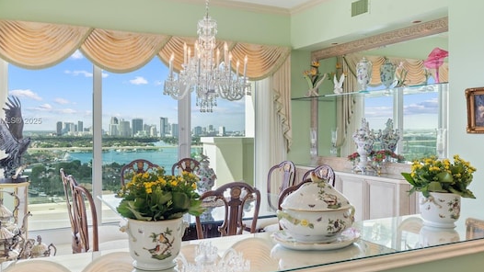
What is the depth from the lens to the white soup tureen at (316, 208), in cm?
136.4
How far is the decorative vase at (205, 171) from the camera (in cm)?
388.7
